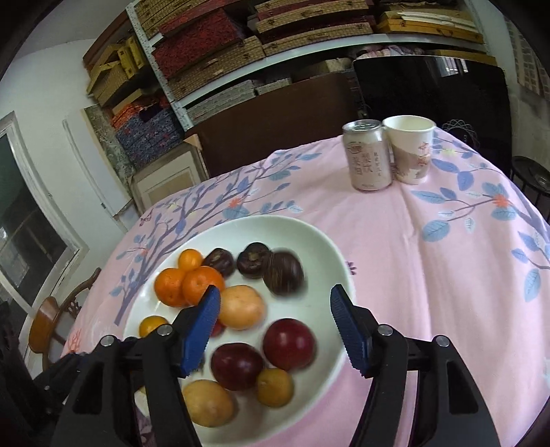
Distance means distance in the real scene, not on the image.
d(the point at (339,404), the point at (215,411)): 9 cm
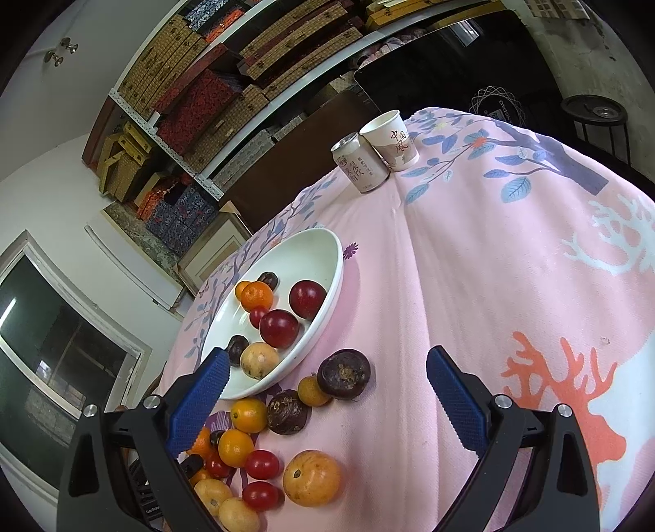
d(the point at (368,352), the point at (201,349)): 39 cm
